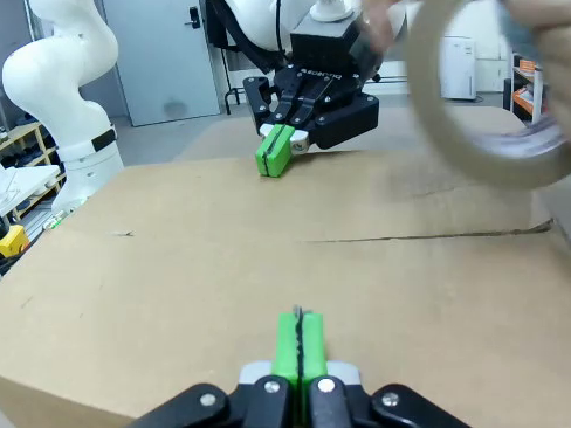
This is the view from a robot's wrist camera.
What's the length of the vector from the spot at <35, 145> to the spot at <568, 121>? I need it in cm.
339.4
Which has more distance from the camera: the spot at <35, 145> or the spot at <497, 333>?
spot at <35, 145>
Let me know the depth of the spot at <11, 144>. I need it in cm.
261.2
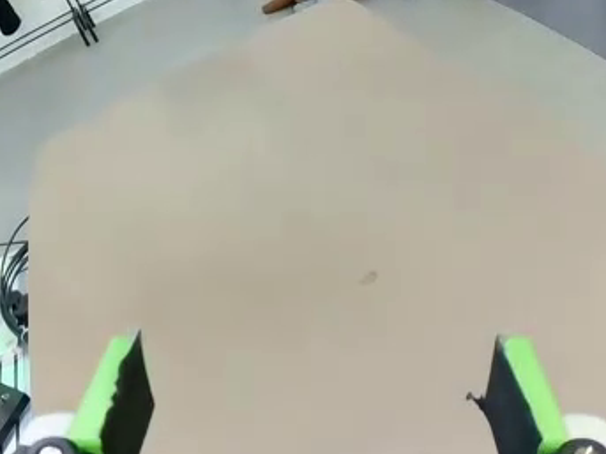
What's the length of the vector from the spot at <13, 96> to the spot at <409, 324>? I need it in cm.
366.7
Which has more distance from the camera: the spot at <75, 329> or the spot at <57, 82>?
spot at <57, 82>
Let me know the depth of the spot at <13, 96>. I need it in cm.
354.9
